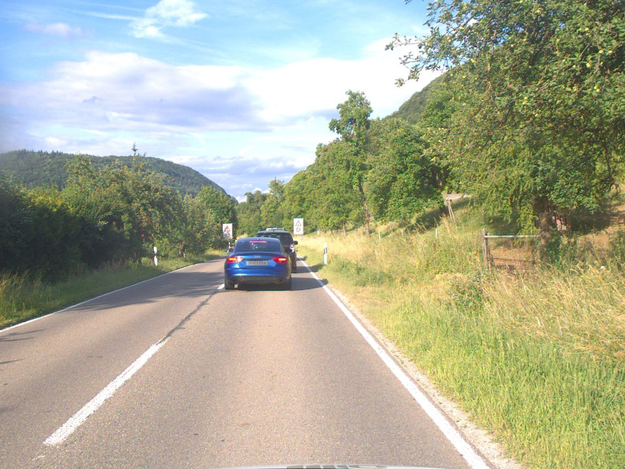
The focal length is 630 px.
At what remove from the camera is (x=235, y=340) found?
9033 millimetres

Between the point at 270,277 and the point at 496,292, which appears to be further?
the point at 270,277

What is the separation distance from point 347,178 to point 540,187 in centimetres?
2111

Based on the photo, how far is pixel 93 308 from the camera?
13.5 meters

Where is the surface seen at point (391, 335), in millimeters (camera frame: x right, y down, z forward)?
(1192, 1433, 9474)

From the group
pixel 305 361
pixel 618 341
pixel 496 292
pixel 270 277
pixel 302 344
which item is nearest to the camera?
pixel 618 341

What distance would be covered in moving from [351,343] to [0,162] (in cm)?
1511

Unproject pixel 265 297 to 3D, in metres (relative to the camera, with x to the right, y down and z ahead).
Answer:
(-1.15, 1.45, 15.28)

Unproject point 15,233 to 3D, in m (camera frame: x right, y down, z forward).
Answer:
(-9.22, -0.04, 19.41)

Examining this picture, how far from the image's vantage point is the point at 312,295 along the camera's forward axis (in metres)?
15.8

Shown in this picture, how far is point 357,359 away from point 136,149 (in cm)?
3252

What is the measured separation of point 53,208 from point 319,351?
21204 mm

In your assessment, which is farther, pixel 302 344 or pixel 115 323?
pixel 115 323

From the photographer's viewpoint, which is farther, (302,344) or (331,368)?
(302,344)

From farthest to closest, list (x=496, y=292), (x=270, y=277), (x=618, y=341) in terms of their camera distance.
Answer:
1. (x=270, y=277)
2. (x=496, y=292)
3. (x=618, y=341)

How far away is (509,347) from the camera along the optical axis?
7.41 metres

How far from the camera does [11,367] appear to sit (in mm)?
7270

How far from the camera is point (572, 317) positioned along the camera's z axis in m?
7.47

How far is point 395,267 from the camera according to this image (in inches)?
775

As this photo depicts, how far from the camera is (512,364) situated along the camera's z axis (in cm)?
616

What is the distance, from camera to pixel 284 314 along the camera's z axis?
11794 mm

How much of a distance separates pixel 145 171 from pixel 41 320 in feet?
91.6

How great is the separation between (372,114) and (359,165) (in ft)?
12.4
